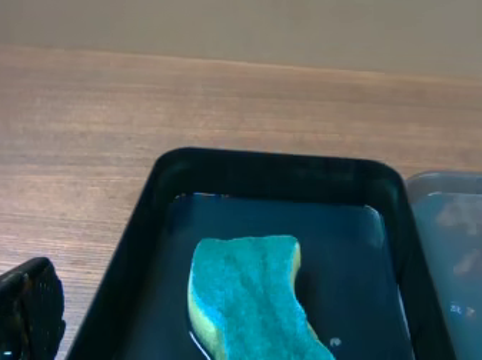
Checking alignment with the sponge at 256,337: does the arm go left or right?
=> Left
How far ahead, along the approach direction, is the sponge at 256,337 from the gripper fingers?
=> Approx. 9.1 cm
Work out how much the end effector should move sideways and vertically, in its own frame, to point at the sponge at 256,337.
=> Left: 1.8 cm / down: 13.1 cm
